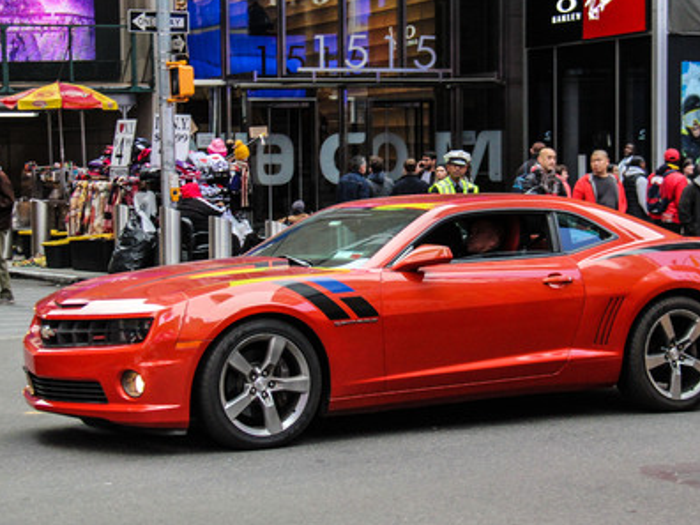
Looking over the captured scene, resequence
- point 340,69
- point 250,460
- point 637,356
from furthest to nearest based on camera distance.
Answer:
point 340,69 → point 637,356 → point 250,460

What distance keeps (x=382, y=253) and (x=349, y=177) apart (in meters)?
10.5

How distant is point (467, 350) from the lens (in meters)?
7.77

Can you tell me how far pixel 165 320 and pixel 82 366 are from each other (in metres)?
0.56

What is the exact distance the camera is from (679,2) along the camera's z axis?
73.1 ft

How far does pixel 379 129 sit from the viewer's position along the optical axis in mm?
27275

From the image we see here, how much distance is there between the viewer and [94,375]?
23.1ft

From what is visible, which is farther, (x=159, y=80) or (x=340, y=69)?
(x=340, y=69)

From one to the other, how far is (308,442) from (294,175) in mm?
19663

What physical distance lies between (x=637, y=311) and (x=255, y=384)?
2.68m

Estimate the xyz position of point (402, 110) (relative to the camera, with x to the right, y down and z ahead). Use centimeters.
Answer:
(113, -329, 2741)

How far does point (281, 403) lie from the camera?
24.1 feet

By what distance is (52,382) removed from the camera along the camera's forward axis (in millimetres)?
7283

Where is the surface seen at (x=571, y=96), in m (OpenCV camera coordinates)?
(4.39, -3.29, 25.04)

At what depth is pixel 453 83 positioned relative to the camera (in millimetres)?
27297

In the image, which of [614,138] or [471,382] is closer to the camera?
[471,382]

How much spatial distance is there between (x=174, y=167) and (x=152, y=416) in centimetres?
1039

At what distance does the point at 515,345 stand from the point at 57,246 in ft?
47.5

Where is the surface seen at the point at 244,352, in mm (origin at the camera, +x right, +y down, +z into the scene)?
(-597, 512, 7198)

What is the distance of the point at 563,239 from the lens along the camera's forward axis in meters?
8.39

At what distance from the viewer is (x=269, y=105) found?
2664 centimetres

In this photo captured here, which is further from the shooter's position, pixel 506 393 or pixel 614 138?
pixel 614 138

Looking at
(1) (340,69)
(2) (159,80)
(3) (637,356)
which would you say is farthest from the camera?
(1) (340,69)
